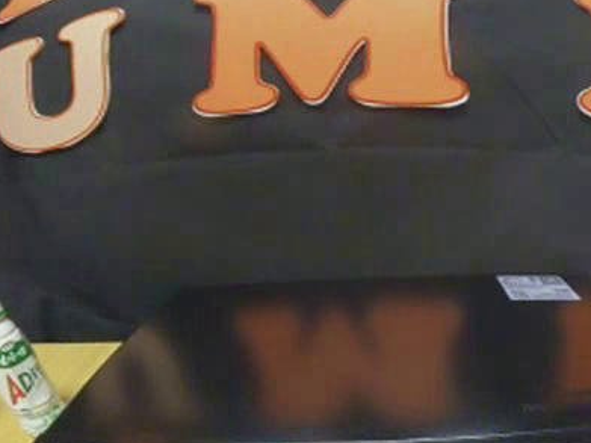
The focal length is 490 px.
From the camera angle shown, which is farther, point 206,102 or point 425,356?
point 206,102

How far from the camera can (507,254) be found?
2.309 feet

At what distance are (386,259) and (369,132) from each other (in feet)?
0.728

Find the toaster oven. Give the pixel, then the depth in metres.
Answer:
[404, 410], 0.188 metres

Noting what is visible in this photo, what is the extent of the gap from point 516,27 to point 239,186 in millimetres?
487

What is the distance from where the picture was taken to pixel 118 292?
84.8 centimetres

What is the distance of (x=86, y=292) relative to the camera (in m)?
0.862

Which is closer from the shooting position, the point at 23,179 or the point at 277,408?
the point at 277,408

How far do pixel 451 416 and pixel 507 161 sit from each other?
0.581m

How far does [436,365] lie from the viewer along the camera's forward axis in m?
0.225

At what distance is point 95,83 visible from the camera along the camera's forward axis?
74.2 cm

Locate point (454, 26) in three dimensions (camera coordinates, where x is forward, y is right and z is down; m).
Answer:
(0.629, 0.202, -0.332)

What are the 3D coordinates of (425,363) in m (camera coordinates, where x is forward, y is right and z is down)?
(0.226, 0.063, 0.079)

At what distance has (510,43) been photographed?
2.033 feet

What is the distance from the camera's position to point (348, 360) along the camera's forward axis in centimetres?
23.8

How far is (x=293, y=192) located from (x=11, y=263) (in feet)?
1.977

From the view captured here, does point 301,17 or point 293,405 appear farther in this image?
point 301,17

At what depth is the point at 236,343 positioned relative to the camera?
271 mm

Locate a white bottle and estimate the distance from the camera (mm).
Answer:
[14,365], 447 mm
